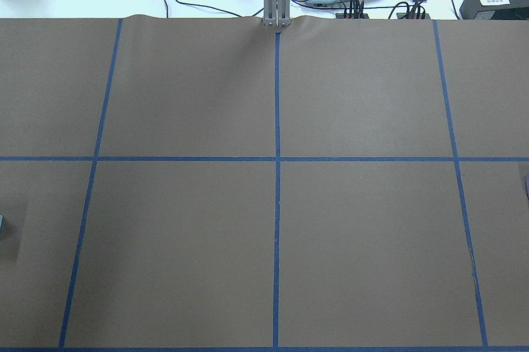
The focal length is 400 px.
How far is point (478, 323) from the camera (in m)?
0.782
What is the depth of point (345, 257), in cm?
82.2
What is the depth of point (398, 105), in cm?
95.4
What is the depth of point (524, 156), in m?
0.909
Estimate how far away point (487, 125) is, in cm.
93.7
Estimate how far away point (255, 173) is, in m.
0.891
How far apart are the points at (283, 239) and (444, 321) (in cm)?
35.6
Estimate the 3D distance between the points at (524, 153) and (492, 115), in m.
0.113
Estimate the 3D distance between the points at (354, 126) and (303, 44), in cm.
26.7
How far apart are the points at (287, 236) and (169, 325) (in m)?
0.289
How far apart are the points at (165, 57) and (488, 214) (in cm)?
83.9
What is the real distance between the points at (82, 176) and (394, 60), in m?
0.785
